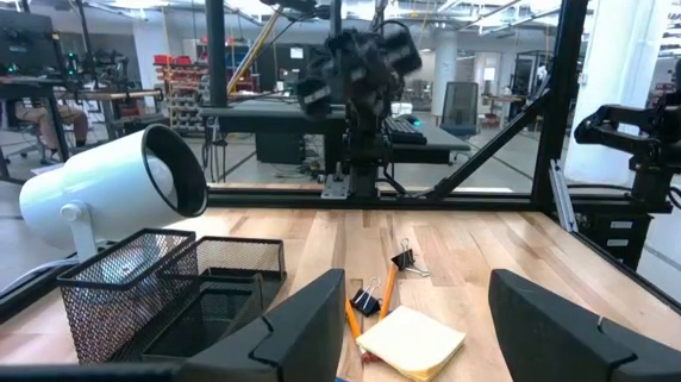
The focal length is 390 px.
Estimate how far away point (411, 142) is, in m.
1.195
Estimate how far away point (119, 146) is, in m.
0.389
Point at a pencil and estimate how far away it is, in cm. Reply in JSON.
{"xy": [393, 269], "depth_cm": 50.7}
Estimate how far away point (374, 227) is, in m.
0.656
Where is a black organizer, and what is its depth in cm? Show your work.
Location: (168, 290)
Edge pixels: (63, 298), (279, 289)
Apparent size = sqrt((279 - 63)**2 + (298 - 289)**2) = 216 px
Real size ~ 20.7 cm
Distance = focal length * real size / apparent size = 390 * 20.7 / 216 = 37.4 cm
